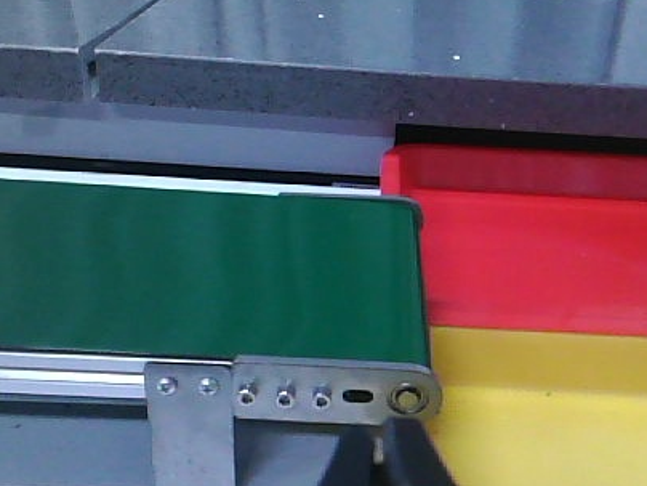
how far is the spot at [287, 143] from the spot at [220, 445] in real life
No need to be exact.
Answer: Close to 13 inches.
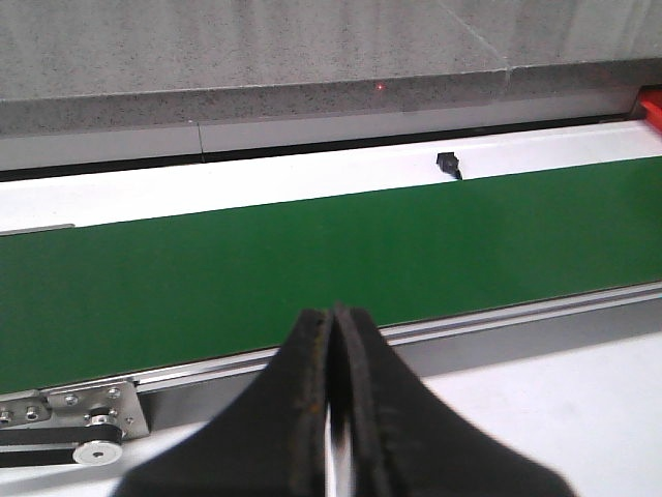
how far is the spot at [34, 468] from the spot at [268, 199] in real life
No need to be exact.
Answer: Close to 13 inches.
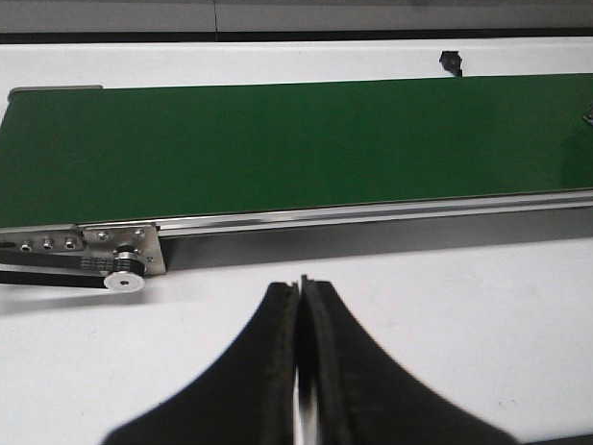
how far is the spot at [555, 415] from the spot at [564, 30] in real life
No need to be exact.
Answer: Close to 21 inches.
